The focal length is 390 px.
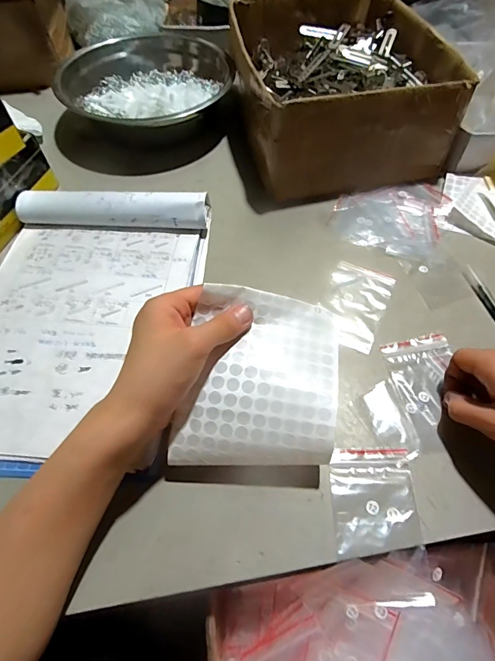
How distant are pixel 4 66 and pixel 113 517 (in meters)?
0.70

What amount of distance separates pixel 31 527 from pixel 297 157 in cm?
43.3

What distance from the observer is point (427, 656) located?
30.9 cm

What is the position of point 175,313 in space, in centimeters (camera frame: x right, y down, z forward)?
(-5.3, -1.3, 29.5)

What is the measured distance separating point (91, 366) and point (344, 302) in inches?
10.44

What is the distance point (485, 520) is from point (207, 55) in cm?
65.2

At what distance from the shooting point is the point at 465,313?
40.6 centimetres

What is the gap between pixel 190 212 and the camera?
448mm

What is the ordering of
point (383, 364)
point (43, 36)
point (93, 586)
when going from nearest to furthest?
1. point (93, 586)
2. point (383, 364)
3. point (43, 36)

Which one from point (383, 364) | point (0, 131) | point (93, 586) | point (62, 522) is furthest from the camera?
point (0, 131)

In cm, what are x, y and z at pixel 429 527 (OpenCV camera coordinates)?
(14.3, 15.3, 30.2)

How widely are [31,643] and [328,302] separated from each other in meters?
0.35

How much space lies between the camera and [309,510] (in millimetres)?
310

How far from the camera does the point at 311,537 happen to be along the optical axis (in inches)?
11.89

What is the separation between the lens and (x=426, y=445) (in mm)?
332

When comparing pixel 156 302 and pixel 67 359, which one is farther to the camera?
pixel 67 359

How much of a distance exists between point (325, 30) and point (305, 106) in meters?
0.31

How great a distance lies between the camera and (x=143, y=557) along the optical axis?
11.77 inches

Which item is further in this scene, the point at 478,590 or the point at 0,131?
the point at 0,131

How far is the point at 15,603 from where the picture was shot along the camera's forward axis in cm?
24.0

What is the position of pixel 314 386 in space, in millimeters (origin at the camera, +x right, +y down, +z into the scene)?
(53, 42, 301)

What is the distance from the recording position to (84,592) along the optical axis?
0.952ft

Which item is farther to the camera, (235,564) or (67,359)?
(67,359)
